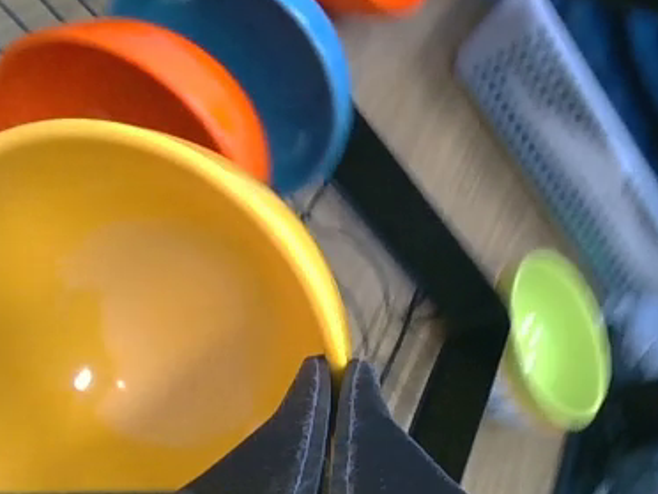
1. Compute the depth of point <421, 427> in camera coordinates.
384 mm
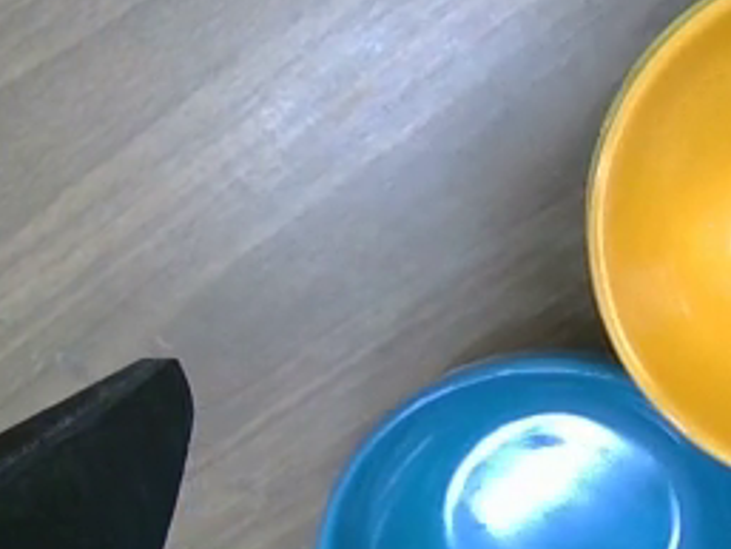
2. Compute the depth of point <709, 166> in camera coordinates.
248 mm
